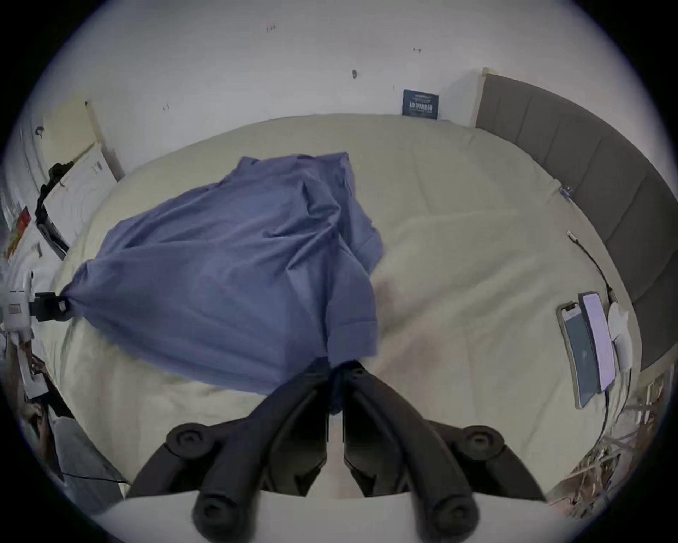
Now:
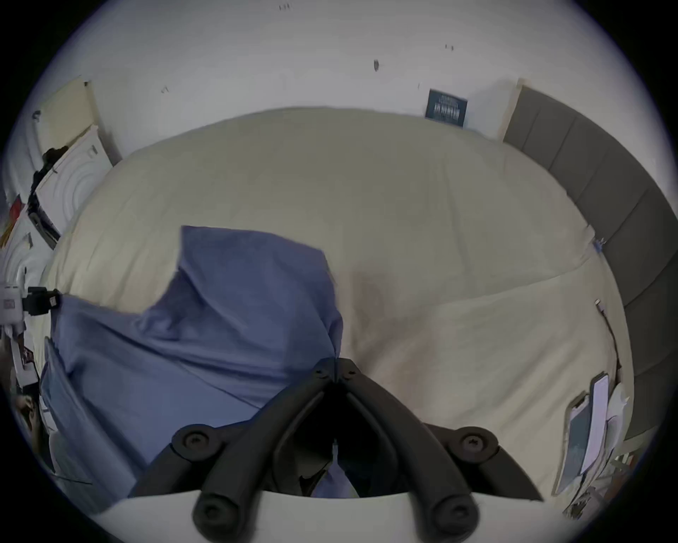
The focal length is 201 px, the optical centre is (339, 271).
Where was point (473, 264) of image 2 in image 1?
[437, 199]
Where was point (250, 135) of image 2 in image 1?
[253, 141]
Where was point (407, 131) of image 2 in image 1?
[384, 126]
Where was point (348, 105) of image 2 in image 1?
[333, 111]
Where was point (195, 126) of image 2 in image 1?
[196, 140]
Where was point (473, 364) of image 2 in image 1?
[447, 256]
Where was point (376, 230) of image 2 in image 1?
[361, 184]
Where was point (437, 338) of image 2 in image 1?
[413, 239]
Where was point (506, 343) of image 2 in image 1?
[473, 245]
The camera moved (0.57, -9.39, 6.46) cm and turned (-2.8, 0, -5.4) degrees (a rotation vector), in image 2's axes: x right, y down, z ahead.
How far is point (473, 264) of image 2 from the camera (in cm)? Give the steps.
In image 1: (437, 199)
Lens distortion: too large to triangulate
Depth: about 18.4 cm
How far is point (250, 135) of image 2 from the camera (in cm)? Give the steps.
In image 1: (253, 141)
Lens distortion: too large to triangulate
Depth: about 40.3 cm
